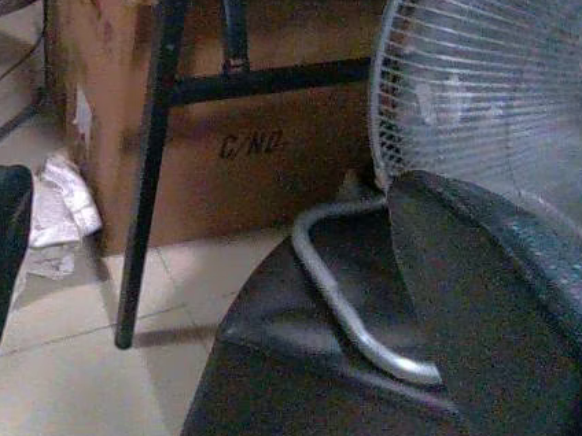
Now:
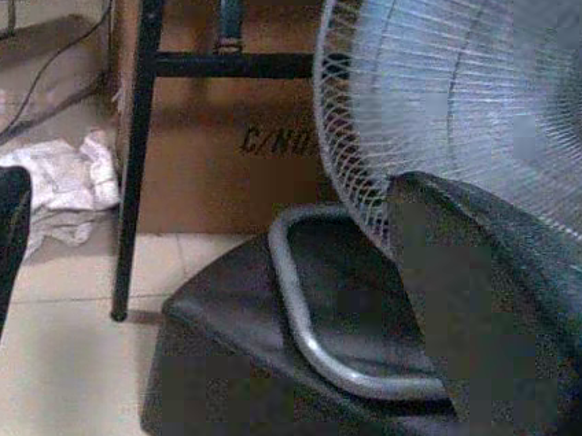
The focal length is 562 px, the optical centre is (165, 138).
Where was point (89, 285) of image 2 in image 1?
[85, 317]
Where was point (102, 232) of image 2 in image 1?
[85, 260]
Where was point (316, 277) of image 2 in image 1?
[347, 277]
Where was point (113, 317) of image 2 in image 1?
[117, 345]
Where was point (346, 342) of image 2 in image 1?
[394, 334]
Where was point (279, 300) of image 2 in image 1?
[323, 307]
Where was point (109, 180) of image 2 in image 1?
[87, 206]
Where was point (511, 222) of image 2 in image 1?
on the gripper
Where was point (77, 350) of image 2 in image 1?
[90, 388]
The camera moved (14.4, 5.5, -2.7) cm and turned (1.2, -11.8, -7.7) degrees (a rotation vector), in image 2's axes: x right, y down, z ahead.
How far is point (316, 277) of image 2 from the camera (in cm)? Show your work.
In image 1: (347, 277)
Lens distortion: small
Without the rotation = (347, 277) rotated by (-1.2, 11.8, 7.7) degrees = (463, 337)
Shift in x = 463 − 316 = 147 px
Pixels from centre = 463 − 165 = 298 px
Depth = (focal length × move right − pixels from centre × move ahead) / shift = (562 × 14.4 − 298 × (-2.7)) / 147 = (8092.8 − (-804.6)) / 147 = 8897.4 / 147 = 60.5 cm
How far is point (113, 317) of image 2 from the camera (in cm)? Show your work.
In image 1: (117, 345)
Lens distortion: small
Without the rotation = (117, 345) rotated by (-1.2, 11.8, 7.7) degrees = (204, 358)
Shift in x = 204 − 113 = 91 px
Pixels from centre = 204 − 165 = 39 px
Depth = (focal length × move right − pixels from centre × move ahead) / shift = (562 × 14.4 − 39 × (-2.7)) / 91 = (8092.8 − (-105.3)) / 91 = 8198.1 / 91 = 90.1 cm
